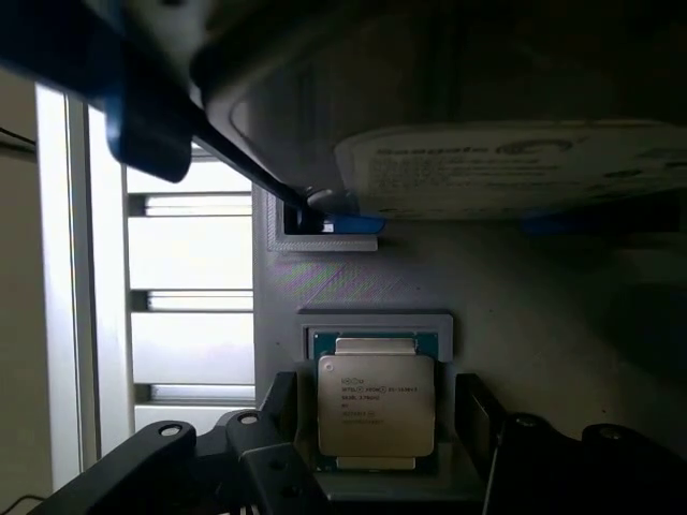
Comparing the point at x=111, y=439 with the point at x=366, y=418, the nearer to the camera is the point at x=366, y=418.
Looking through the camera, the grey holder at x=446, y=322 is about 6 inches away.
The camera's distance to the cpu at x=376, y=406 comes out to 6 inches.
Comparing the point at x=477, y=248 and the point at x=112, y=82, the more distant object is the point at x=477, y=248.
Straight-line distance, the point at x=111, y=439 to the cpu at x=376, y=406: 5 inches.
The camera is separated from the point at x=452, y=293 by 6 inches.
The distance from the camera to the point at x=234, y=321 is 7 inches.
